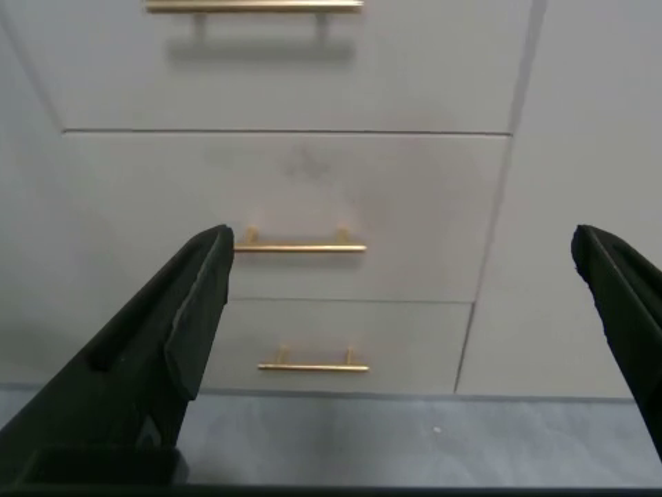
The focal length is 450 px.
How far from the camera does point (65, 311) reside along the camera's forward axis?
650mm

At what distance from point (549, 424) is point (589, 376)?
110mm

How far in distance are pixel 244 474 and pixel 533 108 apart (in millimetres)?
690

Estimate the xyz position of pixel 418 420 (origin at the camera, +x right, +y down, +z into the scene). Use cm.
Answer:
(15.1, 29.6, 76.7)

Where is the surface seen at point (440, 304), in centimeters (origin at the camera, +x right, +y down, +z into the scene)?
(14.3, 7.2, 57.7)

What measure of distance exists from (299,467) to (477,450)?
0.959 ft

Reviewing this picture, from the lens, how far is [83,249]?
0.548 meters

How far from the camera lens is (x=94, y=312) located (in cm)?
64.3

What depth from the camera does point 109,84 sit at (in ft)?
1.291

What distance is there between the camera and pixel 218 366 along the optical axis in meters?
0.726

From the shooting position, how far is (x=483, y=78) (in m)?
0.363

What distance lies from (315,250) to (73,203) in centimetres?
25.6

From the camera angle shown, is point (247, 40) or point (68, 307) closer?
point (247, 40)

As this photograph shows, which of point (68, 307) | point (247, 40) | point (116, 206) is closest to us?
point (247, 40)

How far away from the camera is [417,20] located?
33.5cm

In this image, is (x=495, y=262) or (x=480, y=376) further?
(x=480, y=376)

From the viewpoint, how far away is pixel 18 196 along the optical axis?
497 mm

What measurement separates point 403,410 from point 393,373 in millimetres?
116

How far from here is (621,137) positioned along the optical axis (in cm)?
38.8

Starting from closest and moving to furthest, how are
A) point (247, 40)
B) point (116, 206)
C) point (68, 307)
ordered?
point (247, 40)
point (116, 206)
point (68, 307)

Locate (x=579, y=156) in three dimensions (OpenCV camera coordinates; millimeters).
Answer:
(236, -87, 406)

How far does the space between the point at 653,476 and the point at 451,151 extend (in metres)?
0.644

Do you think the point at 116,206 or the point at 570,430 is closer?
the point at 116,206
